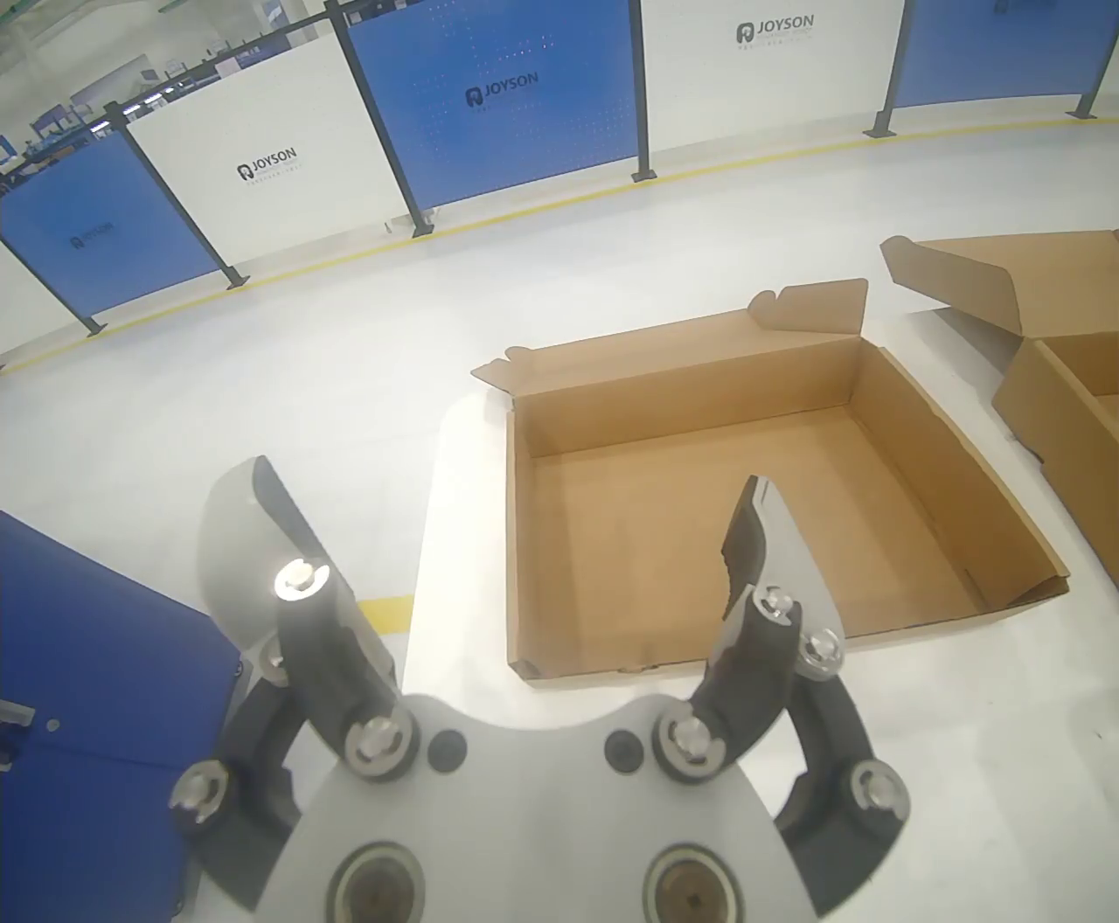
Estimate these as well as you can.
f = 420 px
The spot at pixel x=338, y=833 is 25.1 centimetres above the table.
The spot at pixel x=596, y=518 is 0.0 centimetres above the table.
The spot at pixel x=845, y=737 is 22.5 centimetres above the table.
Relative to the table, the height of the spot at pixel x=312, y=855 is 25.2 centimetres.
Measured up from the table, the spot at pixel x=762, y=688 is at 23.5 centimetres.
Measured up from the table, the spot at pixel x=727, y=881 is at 24.4 centimetres.
